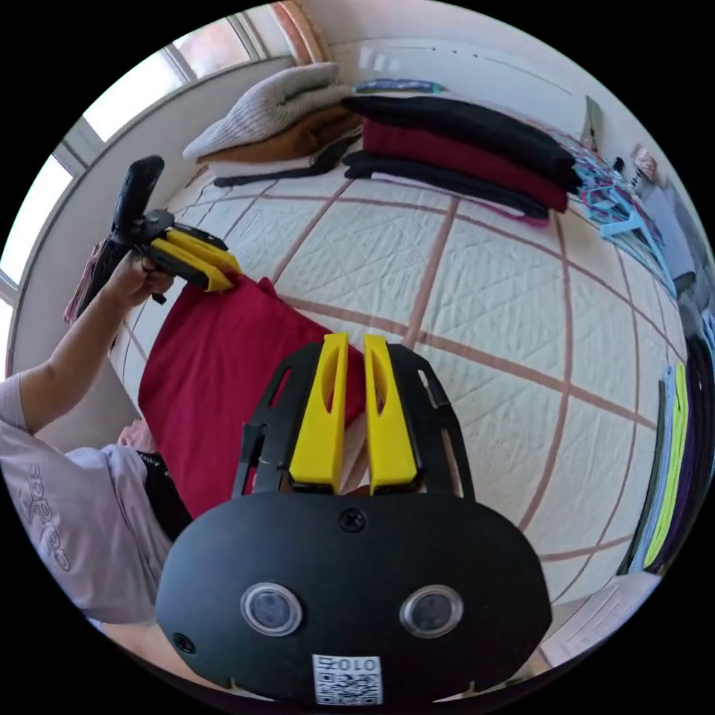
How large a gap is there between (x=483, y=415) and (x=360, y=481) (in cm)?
13.8

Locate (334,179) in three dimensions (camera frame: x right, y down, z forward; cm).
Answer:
(-4.7, -35.6, 31.0)

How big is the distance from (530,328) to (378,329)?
17.9 centimetres

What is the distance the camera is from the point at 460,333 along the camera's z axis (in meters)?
0.203

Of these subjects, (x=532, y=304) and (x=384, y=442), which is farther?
(x=532, y=304)

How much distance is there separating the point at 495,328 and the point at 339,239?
0.232 meters

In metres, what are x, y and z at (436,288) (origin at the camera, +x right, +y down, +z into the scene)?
(0.089, -0.086, 0.220)

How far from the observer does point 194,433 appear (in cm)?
22.7

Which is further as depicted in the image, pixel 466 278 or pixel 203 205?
pixel 203 205

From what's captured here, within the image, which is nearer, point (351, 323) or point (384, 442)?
point (384, 442)

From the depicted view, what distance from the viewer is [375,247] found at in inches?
9.78

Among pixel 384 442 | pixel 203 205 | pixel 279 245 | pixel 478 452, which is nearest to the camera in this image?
pixel 384 442

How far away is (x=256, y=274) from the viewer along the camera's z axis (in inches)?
10.82

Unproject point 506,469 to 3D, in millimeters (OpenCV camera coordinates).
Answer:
(148, 106, 162)

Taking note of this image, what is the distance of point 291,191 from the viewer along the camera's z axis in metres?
0.324

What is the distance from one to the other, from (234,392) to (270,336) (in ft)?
0.279

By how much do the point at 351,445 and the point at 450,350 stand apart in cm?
13.7

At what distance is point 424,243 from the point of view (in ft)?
0.782

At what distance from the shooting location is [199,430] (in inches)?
8.96

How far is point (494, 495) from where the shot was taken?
15.8 cm

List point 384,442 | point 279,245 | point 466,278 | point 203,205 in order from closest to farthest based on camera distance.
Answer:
1. point 384,442
2. point 466,278
3. point 279,245
4. point 203,205

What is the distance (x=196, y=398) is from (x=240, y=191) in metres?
0.518

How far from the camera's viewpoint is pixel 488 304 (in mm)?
205
